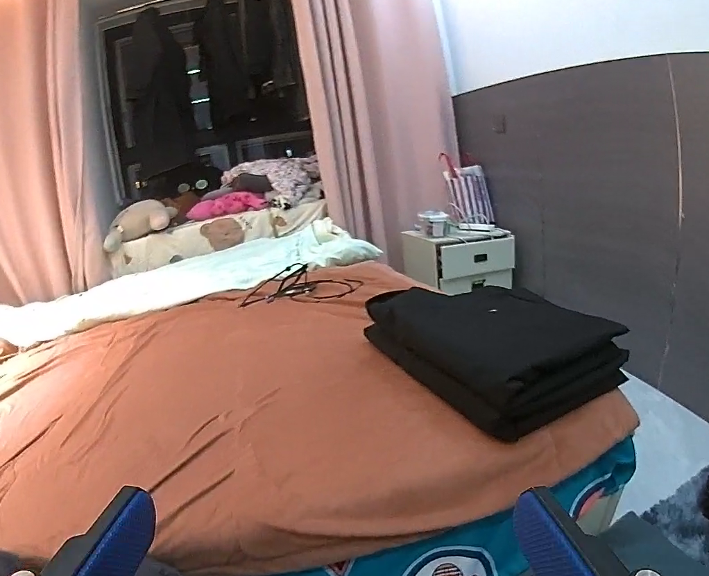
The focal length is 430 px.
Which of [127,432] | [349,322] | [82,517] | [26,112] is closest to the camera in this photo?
[82,517]

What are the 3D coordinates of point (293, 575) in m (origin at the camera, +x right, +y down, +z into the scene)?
(-0.071, 0.336, 0.426)

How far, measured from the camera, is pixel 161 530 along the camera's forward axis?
38.3cm

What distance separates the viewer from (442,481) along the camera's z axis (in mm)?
450

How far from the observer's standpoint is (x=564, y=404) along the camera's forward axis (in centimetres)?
50.0

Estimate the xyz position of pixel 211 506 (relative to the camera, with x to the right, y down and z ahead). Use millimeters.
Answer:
(-158, 235, 413)

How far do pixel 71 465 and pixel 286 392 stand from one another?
346 mm

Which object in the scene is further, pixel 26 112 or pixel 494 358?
pixel 26 112

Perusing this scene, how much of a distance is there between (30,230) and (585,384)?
1.85 m

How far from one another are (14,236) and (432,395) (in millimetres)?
1702

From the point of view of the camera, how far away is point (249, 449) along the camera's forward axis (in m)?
0.51

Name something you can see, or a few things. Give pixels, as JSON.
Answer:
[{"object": "white nightstand", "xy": [470, 259]}]

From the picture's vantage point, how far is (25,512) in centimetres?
38.0

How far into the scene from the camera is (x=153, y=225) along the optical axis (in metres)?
1.64

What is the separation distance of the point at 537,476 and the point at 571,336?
0.19m

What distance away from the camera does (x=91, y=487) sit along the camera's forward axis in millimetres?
434

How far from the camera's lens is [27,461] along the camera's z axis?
1.600ft

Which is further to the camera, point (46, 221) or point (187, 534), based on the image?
point (46, 221)
